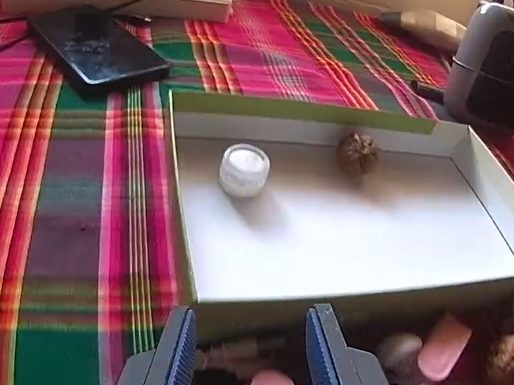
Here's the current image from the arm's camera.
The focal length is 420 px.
Work out whether the dark phone or the walnut at pixel (x=358, y=151) is the more distant one. The dark phone.
Would the walnut at pixel (x=358, y=151) make it through a 1.4 centimeters-wide passage? Answer yes or no. No.
